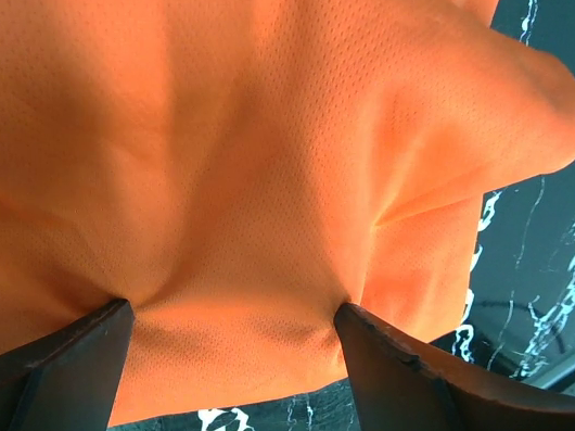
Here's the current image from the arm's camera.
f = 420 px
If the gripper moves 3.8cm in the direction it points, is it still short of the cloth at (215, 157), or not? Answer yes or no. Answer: No
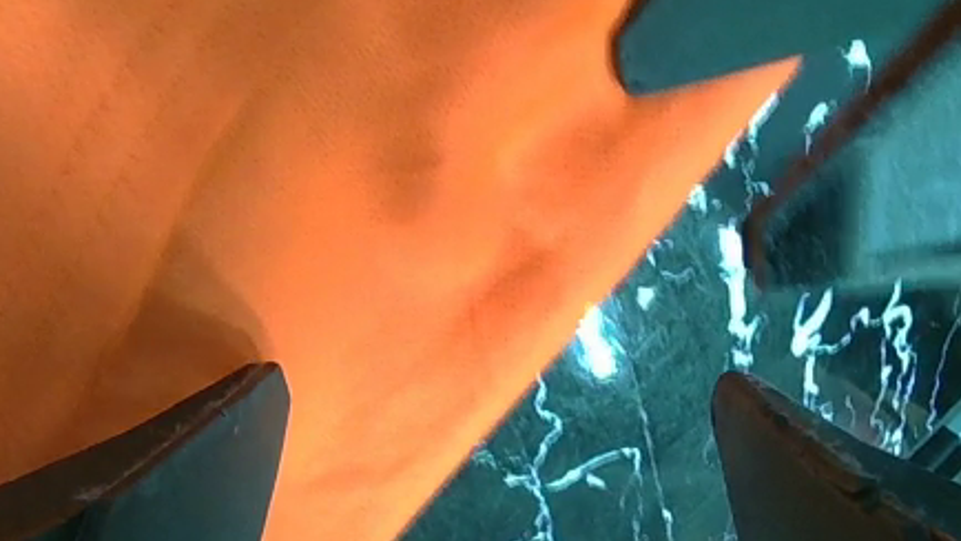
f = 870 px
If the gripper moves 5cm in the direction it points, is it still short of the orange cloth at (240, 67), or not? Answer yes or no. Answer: No
